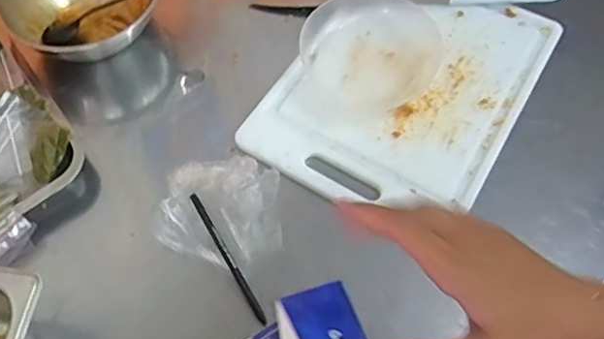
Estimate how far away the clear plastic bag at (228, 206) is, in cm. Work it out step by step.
Opposite edges: (154, 220), (280, 221)
Real size: about 12.0 cm
Apparent size = sqrt((280 - 154)^2 + (221 - 220)^2) = 126 px
Focal length: about 590 px
Depth = focal length * real size / apparent size = 590 * 12.0 / 126 = 56.2 cm
